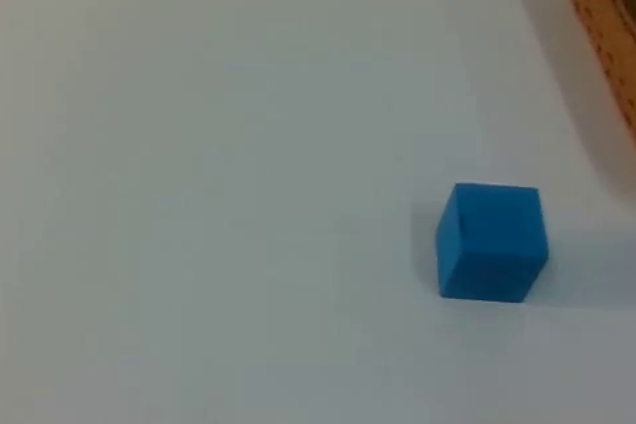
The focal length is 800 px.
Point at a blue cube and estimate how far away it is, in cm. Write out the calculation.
Position in the image: (491, 246)
Opposite edges: (488, 299), (496, 186)
Apparent span = sqrt((496 - 488)^2 + (299 - 186)^2) = 113 px
Physical span: about 6.7 cm
Distance = focal length * physical span / apparent span = 800 * 6.7 / 113 = 47.4 cm
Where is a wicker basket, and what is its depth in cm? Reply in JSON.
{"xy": [632, 26], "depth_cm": 53.6}
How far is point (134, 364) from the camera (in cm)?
45.3
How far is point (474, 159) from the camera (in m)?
0.55
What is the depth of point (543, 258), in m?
0.45
